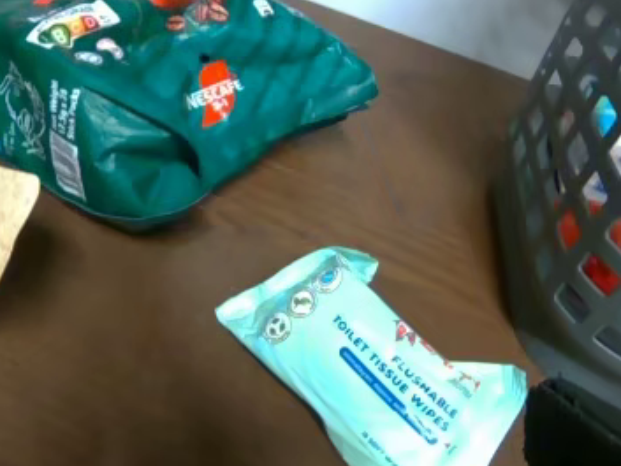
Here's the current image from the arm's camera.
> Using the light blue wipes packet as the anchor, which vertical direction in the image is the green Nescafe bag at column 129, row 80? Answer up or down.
up
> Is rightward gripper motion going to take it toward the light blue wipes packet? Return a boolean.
true
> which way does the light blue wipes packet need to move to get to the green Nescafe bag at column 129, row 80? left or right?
left
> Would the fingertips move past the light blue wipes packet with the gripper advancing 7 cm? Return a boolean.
false
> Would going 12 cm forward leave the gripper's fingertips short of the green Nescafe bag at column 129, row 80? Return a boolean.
true
